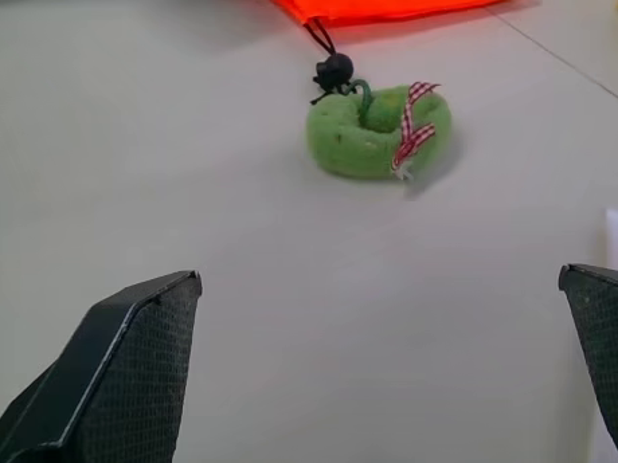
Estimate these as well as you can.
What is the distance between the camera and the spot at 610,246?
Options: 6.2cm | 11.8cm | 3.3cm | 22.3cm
22.3cm
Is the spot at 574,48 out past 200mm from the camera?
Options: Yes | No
Yes
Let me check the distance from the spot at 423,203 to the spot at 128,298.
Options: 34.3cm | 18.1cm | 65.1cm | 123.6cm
18.1cm
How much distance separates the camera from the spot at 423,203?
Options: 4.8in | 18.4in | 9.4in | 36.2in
9.4in
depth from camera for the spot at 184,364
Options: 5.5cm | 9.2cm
9.2cm
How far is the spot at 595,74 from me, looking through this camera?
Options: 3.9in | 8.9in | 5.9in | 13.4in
13.4in
